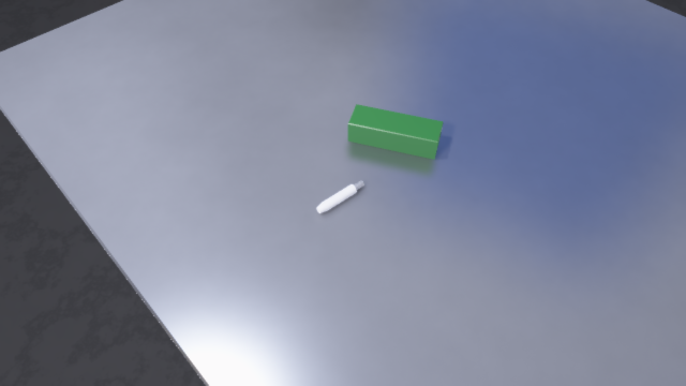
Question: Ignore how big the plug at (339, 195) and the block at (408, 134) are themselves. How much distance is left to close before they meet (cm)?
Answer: approximately 5 cm

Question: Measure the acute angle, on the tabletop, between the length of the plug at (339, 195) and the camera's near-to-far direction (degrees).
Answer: approximately 53 deg

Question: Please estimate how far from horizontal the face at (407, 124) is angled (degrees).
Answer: approximately 0 deg

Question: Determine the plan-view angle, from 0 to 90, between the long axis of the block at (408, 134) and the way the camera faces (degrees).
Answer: approximately 73 deg

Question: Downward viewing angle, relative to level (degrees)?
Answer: approximately 52 deg

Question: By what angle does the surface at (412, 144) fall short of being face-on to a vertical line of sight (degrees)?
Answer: approximately 90 deg

